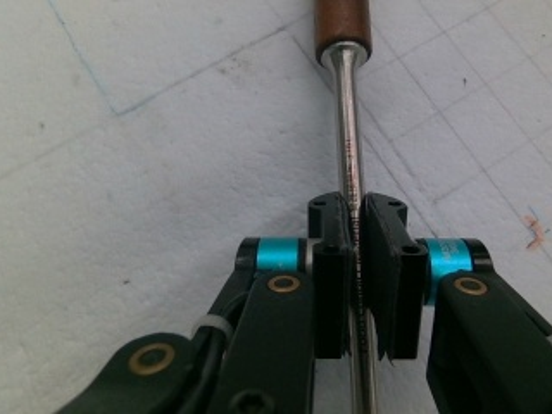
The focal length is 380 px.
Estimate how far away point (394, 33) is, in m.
0.13
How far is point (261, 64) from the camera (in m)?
0.13
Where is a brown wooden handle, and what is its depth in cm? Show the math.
Location: (337, 31)
Endpoints: (316, 31), (370, 31)
Apparent size = 370 − 316 = 54 px
True size ≈ 1.4 cm
Distance from the camera = focal length × true size ÷ apparent size = 380 × 1.4 ÷ 54 = 9.9 cm
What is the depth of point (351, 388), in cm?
8.6
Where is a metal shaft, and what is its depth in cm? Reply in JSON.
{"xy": [344, 56], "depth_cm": 9.7}
